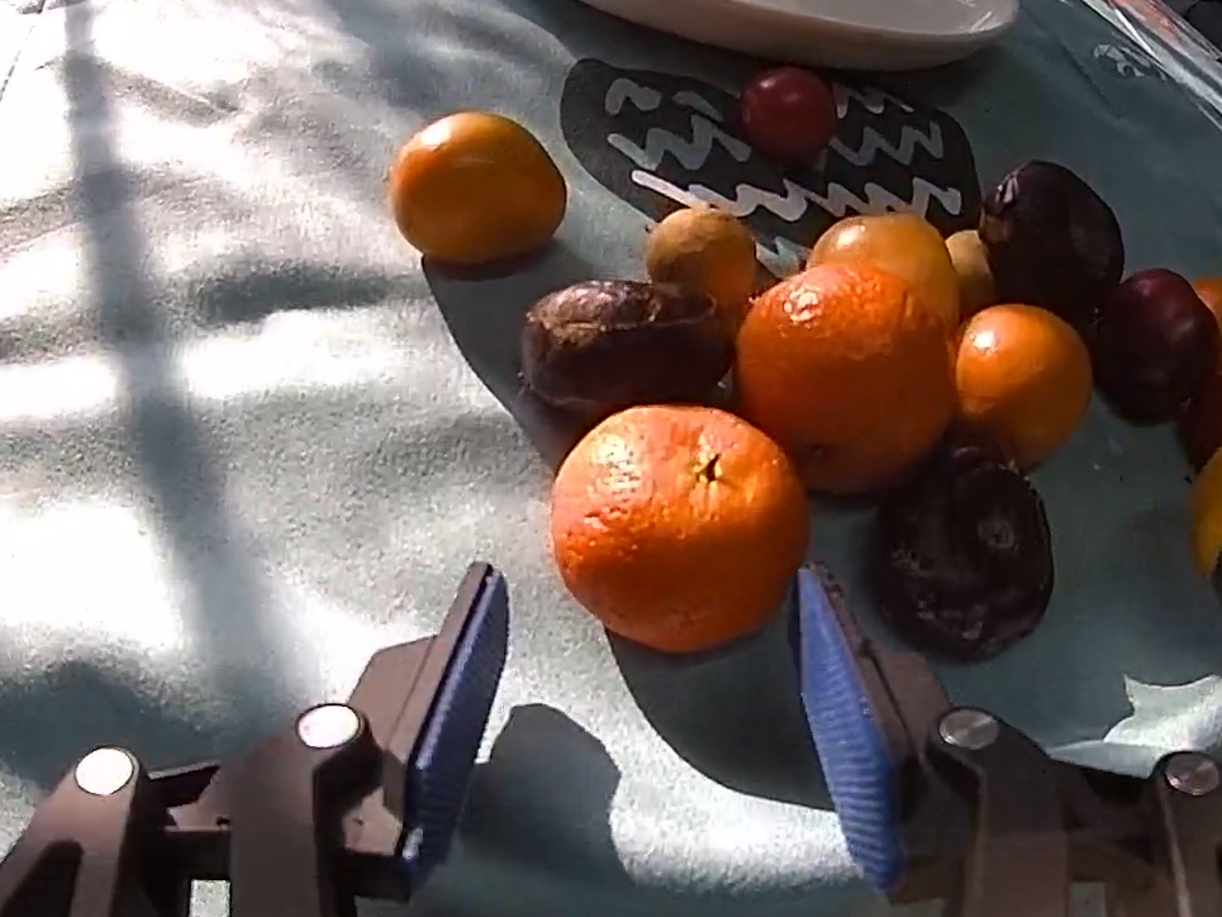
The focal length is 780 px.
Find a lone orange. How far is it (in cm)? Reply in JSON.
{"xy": [474, 186], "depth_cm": 16.9}
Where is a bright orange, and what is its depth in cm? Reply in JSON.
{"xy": [680, 542], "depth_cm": 11.9}
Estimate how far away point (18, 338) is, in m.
0.149
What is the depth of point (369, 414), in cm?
15.7
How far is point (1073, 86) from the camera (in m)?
0.325
